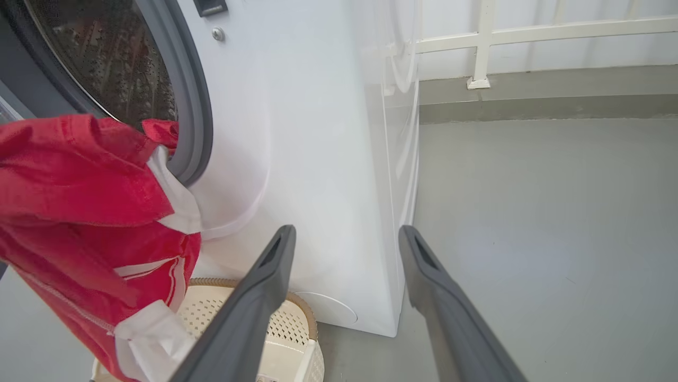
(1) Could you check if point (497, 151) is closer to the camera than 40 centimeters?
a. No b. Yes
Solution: a. No
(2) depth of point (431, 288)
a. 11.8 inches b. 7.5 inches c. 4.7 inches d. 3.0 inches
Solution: d. 3.0 inches
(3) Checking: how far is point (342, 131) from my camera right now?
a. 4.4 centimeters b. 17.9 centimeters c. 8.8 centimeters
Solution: b. 17.9 centimeters
